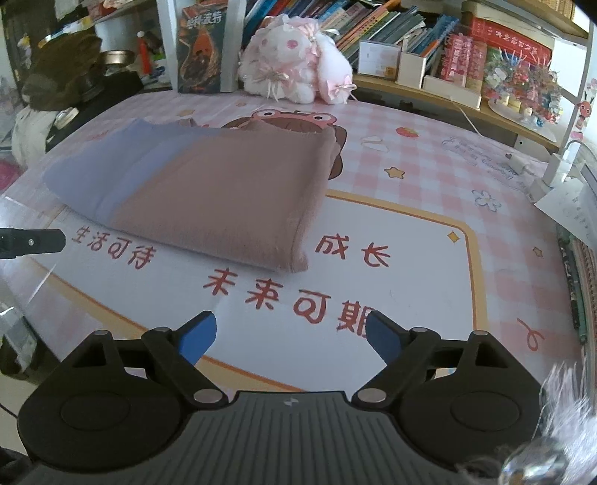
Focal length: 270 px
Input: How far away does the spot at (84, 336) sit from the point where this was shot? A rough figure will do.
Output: About 18 cm
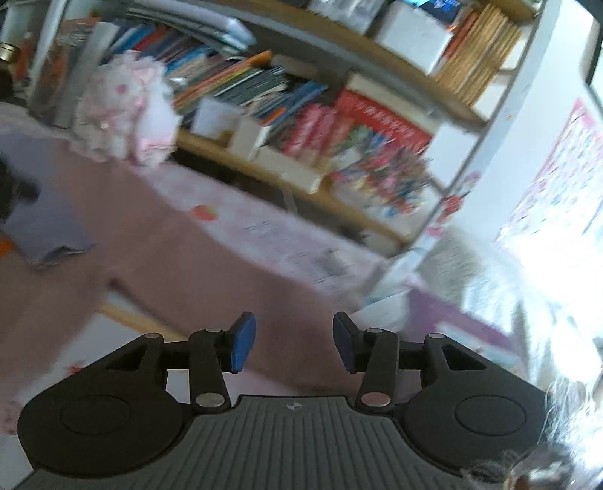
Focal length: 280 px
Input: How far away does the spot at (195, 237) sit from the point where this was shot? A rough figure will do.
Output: About 32 cm
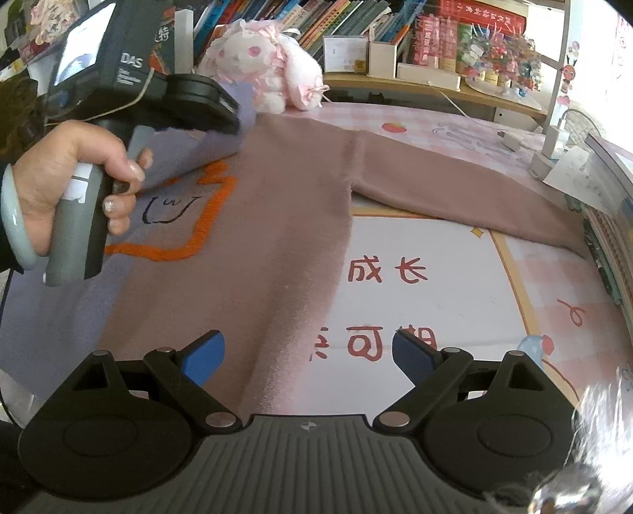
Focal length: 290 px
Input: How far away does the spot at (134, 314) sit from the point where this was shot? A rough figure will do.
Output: About 20 cm
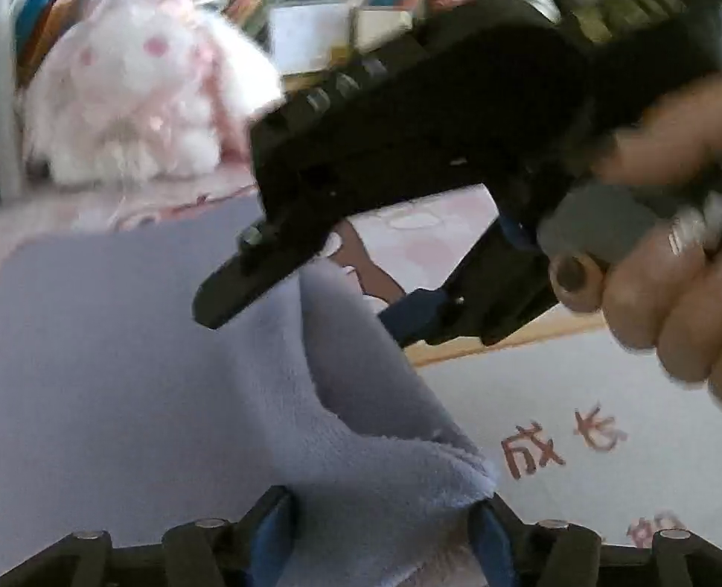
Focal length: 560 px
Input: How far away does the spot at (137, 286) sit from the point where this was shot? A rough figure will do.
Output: About 23 cm
